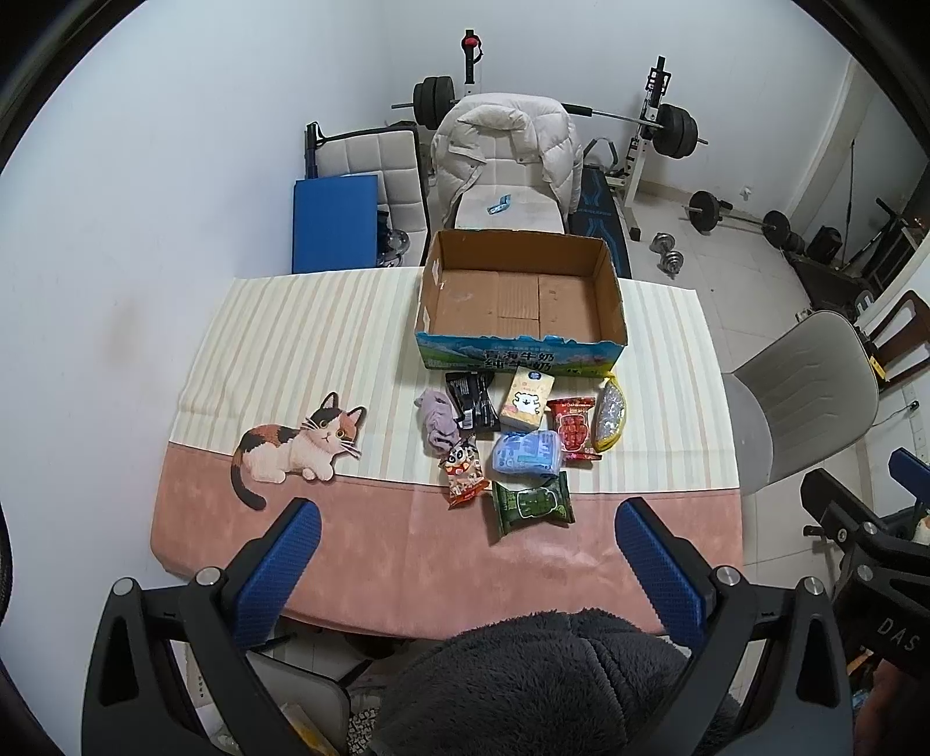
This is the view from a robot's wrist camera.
Q: How much distance separates the camera from the blue tissue pack located at (526, 455)? In millimetres, please.
A: 514 millimetres
Q: How much distance separates the camera from the yellow pouch located at (611, 419)? In millimetres, please.
A: 550 millimetres
Q: How much distance separates the camera from the black packet located at (474, 399)? In millimetres, please.
A: 585 millimetres
Q: How much distance separates the camera from the open cardboard box located at (519, 291)? In millimetres, please.
A: 694 millimetres
Q: How much distance separates the camera from the white jacket located at (506, 146)? In millimetres, please.
A: 1192 millimetres
Q: How much distance separates the camera from the red snack bag located at (573, 428)? In millimetres, please.
A: 548 millimetres
Q: At what distance from the camera does the yellow tissue pack located at (526, 402) appear? In millimetres, please.
A: 554 millimetres
